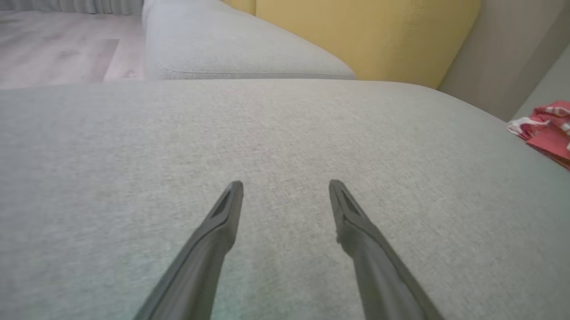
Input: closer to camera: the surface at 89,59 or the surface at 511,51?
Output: The surface at 511,51.
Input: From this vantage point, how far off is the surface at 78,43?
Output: 1.47 m.
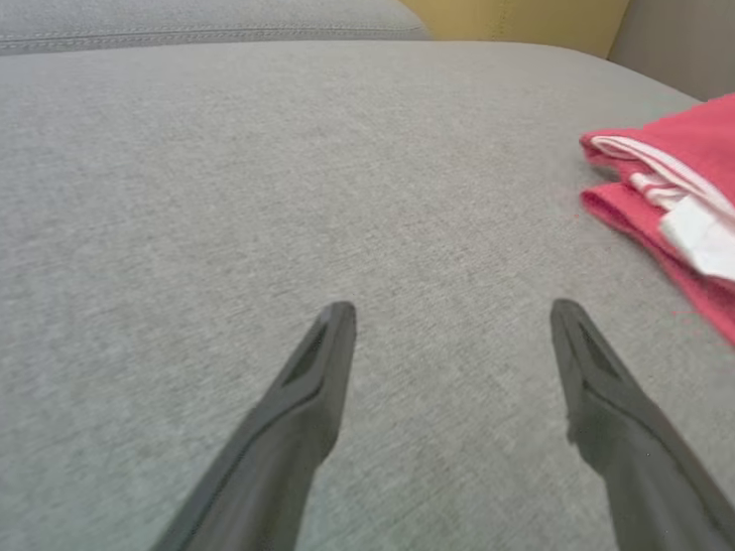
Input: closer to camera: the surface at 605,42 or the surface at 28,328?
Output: The surface at 28,328.
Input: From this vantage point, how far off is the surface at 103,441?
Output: 0.12 m.
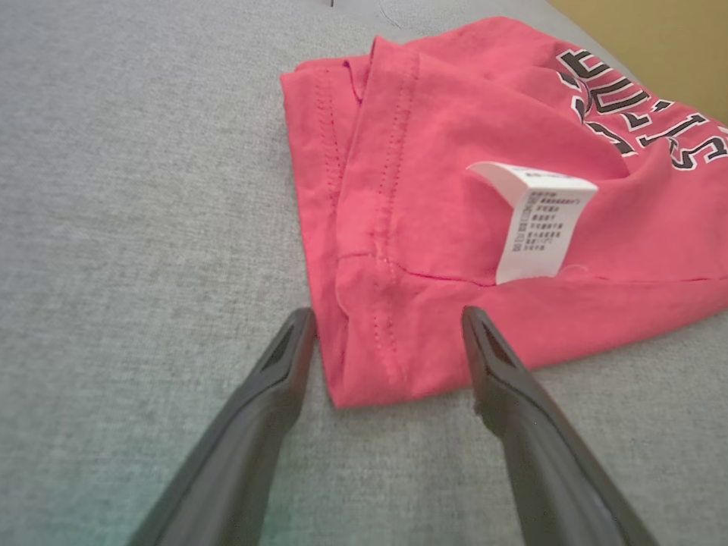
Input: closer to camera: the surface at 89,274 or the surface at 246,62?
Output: The surface at 89,274.
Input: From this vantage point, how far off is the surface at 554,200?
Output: 0.11 m.
